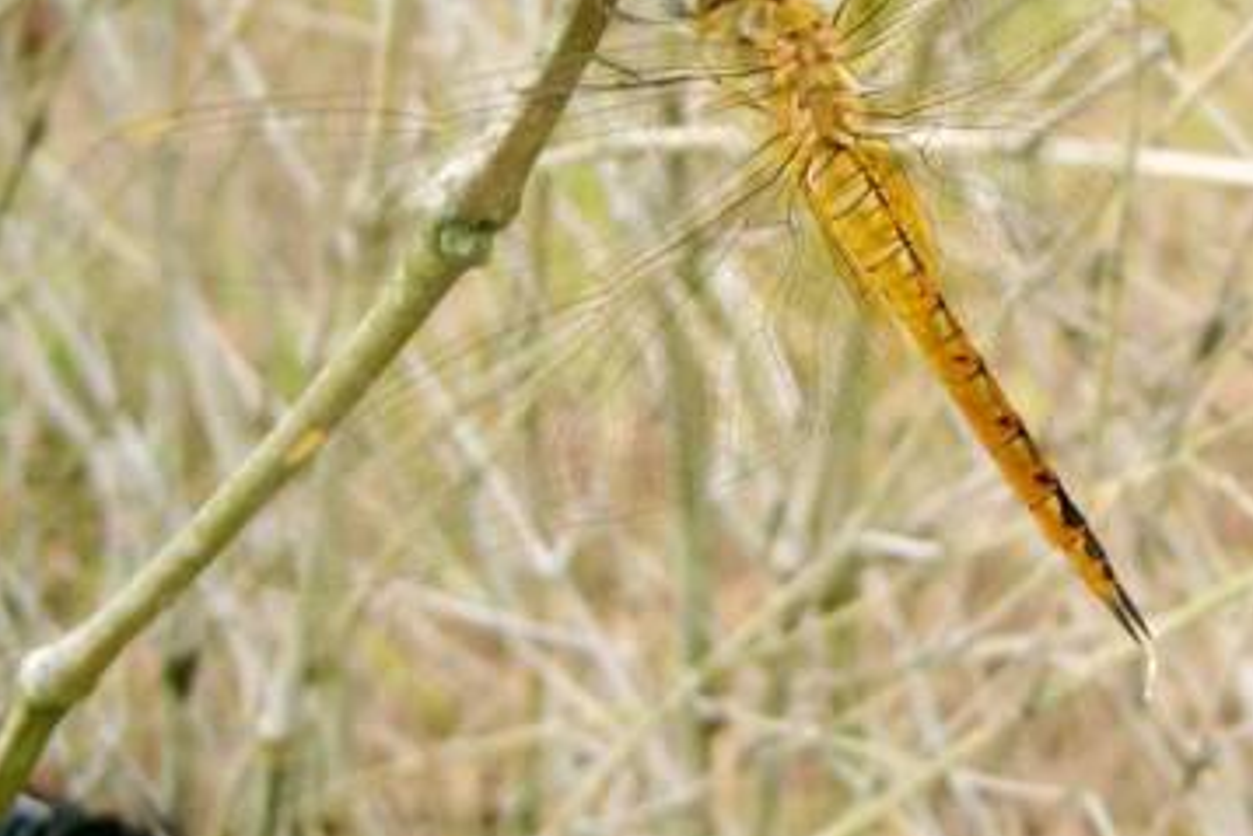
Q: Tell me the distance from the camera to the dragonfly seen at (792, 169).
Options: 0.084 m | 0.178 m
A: 0.178 m
